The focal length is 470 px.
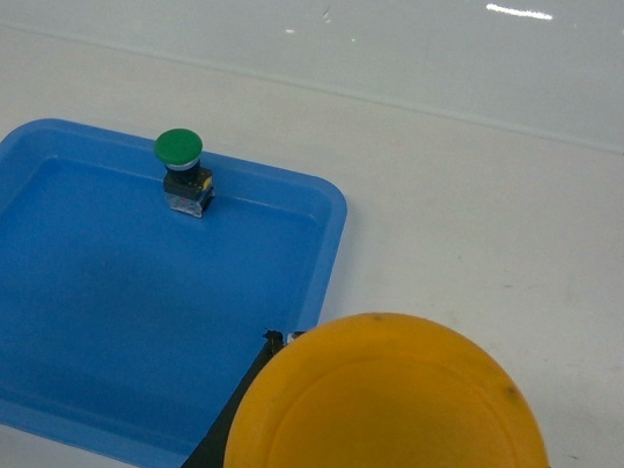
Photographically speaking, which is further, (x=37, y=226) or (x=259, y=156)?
(x=259, y=156)

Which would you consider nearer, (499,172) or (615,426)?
(615,426)

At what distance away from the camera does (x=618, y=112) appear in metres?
0.50

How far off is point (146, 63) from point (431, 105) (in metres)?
0.34

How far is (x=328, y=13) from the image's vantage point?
511mm

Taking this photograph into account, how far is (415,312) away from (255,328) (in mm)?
131

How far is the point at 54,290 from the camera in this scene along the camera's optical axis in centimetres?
37.2

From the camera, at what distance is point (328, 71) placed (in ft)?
1.78

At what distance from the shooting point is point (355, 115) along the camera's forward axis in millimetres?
520

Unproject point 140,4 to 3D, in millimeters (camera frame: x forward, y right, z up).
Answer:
(551, -201, 270)

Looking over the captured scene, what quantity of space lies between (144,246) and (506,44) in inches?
16.33

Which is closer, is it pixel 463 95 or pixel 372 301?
pixel 372 301

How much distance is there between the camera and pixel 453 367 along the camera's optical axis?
0.216 ft

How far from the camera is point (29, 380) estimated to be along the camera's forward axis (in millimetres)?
328

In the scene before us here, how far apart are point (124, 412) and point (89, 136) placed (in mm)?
260

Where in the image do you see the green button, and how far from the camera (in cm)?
(182, 169), 37.4 cm

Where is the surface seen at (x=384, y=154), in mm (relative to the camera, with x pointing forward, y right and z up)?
(486, 75, 82)

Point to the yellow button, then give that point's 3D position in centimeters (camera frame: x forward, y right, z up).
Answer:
(386, 439), at (6.3, 1.0, -2.8)

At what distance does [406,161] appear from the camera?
48.1 cm
